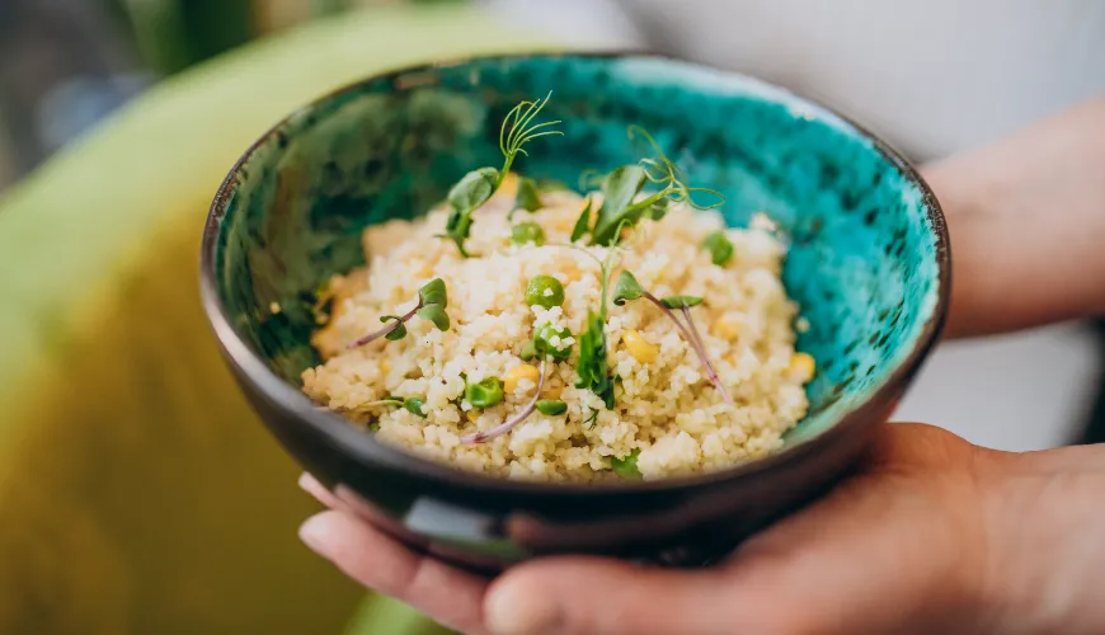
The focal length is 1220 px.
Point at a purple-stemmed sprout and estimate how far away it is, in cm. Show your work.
Pixel: (666, 307)
Endpoints: (622, 271), (732, 404)
Size in the image = sqrt((732 - 622)^2 + (404 - 271)^2) = 173 px
Physical size ≈ 3.7 cm
Distance = focal length * physical size / size in the image = 1220 * 3.7 / 173 = 26.1 cm
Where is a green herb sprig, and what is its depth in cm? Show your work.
Pixel: (495, 177)
Endpoints: (448, 238), (551, 93)
Size in the image = sqrt((551 - 448)^2 + (238 - 93)^2) = 178 px
Physical size ≈ 4.2 cm
Distance = focal length * physical size / size in the image = 1220 * 4.2 / 178 = 28.8 cm
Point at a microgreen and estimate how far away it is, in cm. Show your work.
Pixel: (597, 340)
Endpoints: (607, 409), (619, 224)
Size in the image = sqrt((619 - 607)^2 + (409 - 224)^2) = 185 px
Physical size ≈ 3.9 cm
Distance = focal length * physical size / size in the image = 1220 * 3.9 / 185 = 25.7 cm
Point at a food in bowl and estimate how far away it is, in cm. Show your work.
Pixel: (569, 329)
Endpoints: (321, 318), (794, 333)
Size in the image = sqrt((794 - 321)^2 + (333 - 318)^2) = 473 px
Physical size ≈ 10.3 cm
Distance = focal length * physical size / size in the image = 1220 * 10.3 / 473 = 26.6 cm
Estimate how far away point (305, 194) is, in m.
0.297
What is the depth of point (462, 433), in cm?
25.4
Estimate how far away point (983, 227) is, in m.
0.360
